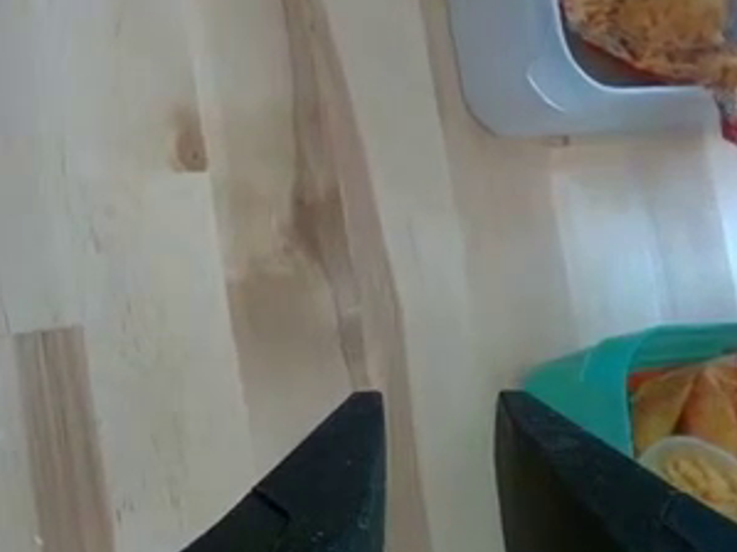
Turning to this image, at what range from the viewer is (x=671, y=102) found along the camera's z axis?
0.264 meters

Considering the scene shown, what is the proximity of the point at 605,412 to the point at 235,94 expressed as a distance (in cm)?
15.4

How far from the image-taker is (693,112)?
11.43 inches

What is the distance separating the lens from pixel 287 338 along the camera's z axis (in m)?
0.259

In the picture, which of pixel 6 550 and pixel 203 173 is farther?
pixel 203 173

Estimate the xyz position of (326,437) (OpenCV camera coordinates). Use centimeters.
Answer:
(-0.5, 1.8, 9.1)

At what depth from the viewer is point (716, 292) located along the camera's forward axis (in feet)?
1.101

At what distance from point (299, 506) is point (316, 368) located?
0.618ft

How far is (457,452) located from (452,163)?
4.06 inches

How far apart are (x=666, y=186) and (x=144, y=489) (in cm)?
23.6

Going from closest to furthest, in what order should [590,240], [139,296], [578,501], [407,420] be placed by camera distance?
[578,501]
[139,296]
[407,420]
[590,240]

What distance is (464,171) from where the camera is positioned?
296mm

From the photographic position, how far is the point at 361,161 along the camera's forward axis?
0.280m

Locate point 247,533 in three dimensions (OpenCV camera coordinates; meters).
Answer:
(-0.010, 0.022, 0.068)

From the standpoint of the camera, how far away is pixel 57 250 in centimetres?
23.5

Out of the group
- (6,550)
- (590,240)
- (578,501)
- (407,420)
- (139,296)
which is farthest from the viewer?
(590,240)

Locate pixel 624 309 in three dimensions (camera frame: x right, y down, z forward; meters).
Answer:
(0.101, 0.013, 0.315)

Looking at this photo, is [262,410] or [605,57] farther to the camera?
[605,57]

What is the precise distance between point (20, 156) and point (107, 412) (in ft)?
0.257

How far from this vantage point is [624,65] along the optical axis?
282mm

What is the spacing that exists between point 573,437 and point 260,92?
0.205m

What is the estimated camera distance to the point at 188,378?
0.800 ft
